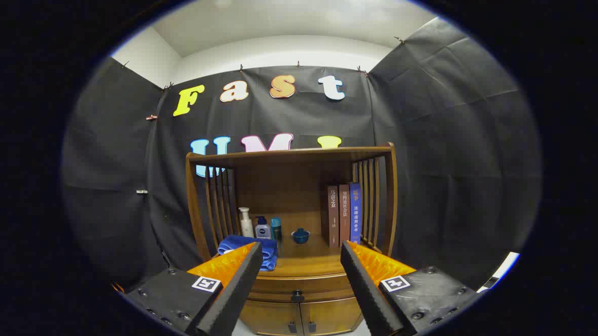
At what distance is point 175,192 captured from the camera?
0.97 metres

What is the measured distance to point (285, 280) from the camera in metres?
0.34

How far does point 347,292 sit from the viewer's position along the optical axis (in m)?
0.34

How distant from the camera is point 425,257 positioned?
2.030ft

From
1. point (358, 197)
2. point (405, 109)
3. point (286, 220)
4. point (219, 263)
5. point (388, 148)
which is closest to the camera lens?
point (219, 263)

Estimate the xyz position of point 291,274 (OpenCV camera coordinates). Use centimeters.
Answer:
(-2.3, 33.5, 36.7)

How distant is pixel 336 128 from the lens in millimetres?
1121

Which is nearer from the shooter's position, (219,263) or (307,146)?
(219,263)

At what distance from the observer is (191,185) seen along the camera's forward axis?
37.4 cm

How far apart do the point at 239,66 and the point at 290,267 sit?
5.529 feet

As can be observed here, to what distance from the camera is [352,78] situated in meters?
1.18

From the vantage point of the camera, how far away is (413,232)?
0.77 metres

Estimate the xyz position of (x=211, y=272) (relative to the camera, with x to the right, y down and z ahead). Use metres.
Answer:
(-0.058, 0.077, 0.076)

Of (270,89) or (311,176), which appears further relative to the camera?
(270,89)

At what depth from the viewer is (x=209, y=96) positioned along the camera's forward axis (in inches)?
42.77

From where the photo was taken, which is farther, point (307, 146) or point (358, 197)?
point (307, 146)

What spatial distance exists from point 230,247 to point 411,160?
1.06 metres

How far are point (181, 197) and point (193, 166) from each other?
0.83 m

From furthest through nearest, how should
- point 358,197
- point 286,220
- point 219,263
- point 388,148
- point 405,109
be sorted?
1. point 405,109
2. point 286,220
3. point 358,197
4. point 388,148
5. point 219,263

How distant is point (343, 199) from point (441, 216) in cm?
62.2

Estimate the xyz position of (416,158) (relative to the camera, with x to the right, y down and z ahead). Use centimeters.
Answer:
(70.0, -8.0, 81.5)

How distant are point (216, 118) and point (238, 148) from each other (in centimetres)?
34.3

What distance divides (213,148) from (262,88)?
0.63 metres
